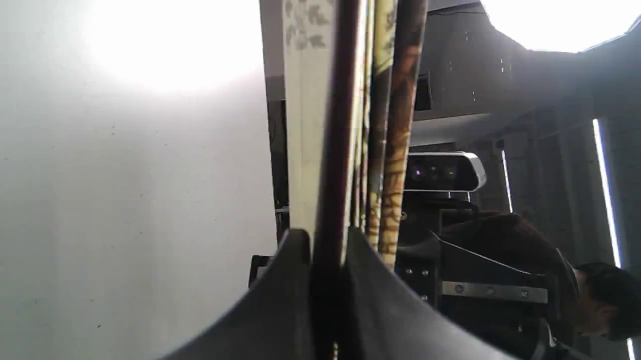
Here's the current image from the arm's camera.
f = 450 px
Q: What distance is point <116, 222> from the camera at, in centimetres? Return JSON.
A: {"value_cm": 28.1}
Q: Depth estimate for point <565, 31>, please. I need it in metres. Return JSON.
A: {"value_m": 2.690}
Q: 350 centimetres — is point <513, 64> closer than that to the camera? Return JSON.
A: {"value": false}
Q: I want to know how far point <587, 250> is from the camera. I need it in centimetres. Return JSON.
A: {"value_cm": 457.7}
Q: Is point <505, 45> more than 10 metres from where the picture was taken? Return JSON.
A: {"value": false}
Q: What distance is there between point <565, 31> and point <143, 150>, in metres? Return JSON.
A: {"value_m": 2.948}
